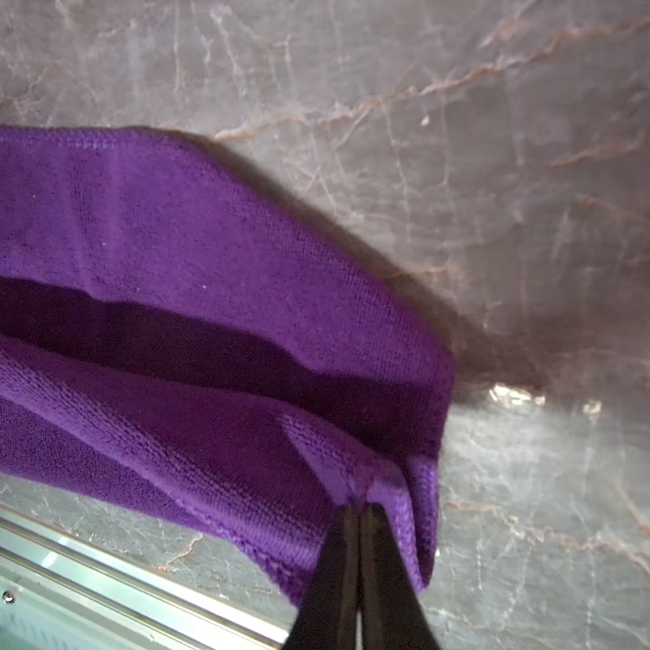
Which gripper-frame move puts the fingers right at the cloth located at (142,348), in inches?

3 inches to the left, 0 inches up and 3 inches forward, gripper frame.

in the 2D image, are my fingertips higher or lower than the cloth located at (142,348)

In the 2D image, the fingertips appear lower than the cloth located at (142,348).

